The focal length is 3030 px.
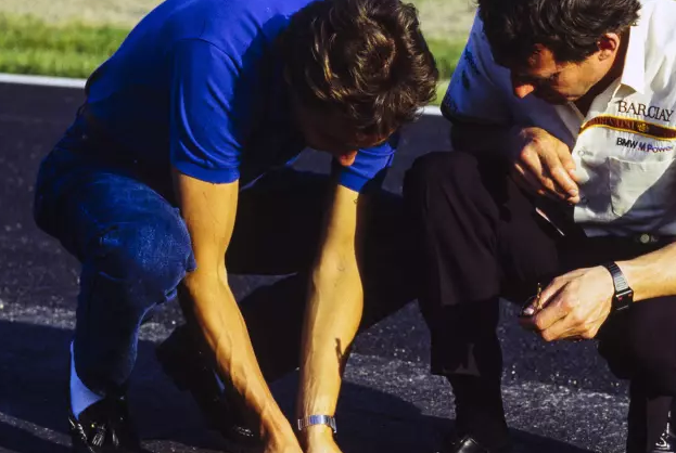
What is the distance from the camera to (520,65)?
21.7 ft

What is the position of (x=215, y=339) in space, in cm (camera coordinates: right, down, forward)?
(-27, 25, 675)

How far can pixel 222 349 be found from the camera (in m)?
6.74

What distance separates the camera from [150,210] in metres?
6.87

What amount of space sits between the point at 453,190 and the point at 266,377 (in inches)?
43.3

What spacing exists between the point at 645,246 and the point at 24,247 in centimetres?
478

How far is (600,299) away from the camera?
647 cm

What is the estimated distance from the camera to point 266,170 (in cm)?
748

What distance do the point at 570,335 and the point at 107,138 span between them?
1.54 m

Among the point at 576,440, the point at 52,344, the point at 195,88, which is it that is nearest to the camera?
the point at 195,88

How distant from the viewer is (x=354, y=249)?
718 centimetres

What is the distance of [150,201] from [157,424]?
1175mm

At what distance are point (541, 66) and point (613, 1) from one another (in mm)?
242

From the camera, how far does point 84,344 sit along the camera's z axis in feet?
23.2

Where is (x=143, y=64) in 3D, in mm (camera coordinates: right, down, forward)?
(-451, -376, 7029)

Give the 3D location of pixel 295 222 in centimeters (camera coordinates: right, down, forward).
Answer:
(-11, -1, 773)

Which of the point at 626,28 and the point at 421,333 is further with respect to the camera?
the point at 421,333

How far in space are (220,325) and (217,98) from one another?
1.82 feet

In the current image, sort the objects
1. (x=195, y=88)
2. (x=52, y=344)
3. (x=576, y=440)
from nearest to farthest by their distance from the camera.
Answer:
(x=195, y=88) → (x=576, y=440) → (x=52, y=344)

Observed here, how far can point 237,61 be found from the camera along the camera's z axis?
6.55 m

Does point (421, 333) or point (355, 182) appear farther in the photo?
point (421, 333)

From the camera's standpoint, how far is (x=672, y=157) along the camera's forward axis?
690cm
